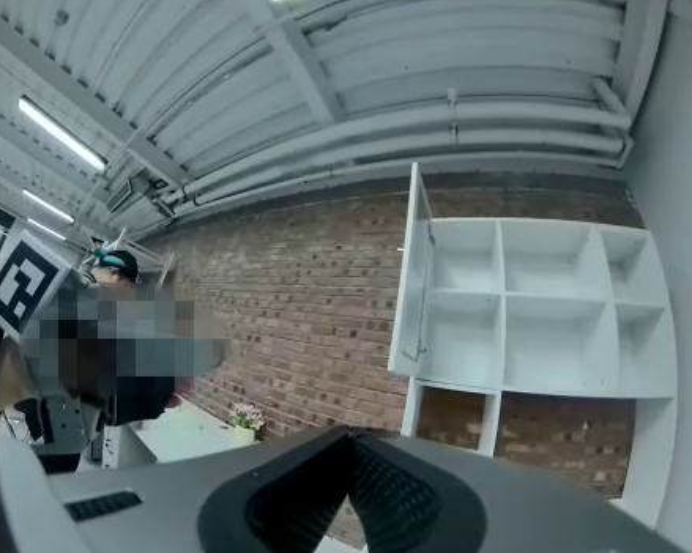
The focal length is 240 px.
Depth estimate for the door located at (412, 281), please. Use metres. Round it. 0.6 m
Say the depth of the surface at (486, 145). Use metres. Round it. 1.2 m
Compare the surface at (498, 432) with the surface at (271, 271): which one is closer to the camera? the surface at (498, 432)
Which one is farther, camera-wise: the surface at (383, 167) or the surface at (180, 123)? the surface at (180, 123)
How much distance lies between the door located at (412, 281) and the surface at (180, 123), point to point? Use metres. Round it. 2.5 m
From where this photo was taken, how far away is the surface at (281, 404)? Use metres. Round it. 1.2 m
